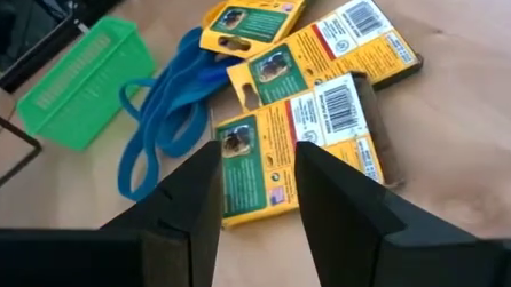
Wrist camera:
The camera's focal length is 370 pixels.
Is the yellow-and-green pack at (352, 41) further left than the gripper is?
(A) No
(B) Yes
(A)

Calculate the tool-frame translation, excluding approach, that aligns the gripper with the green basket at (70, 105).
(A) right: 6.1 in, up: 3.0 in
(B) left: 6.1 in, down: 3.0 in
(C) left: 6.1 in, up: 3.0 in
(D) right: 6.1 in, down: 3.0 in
(B)

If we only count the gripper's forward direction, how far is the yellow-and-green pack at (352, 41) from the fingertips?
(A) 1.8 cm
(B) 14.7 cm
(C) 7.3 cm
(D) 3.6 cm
(B)

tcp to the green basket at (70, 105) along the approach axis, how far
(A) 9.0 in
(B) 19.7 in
(A)

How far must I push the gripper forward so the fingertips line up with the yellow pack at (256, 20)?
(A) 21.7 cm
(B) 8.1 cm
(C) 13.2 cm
(A)

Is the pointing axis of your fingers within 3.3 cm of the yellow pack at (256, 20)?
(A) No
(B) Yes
(B)

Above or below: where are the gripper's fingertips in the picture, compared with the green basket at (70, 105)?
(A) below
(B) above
(A)

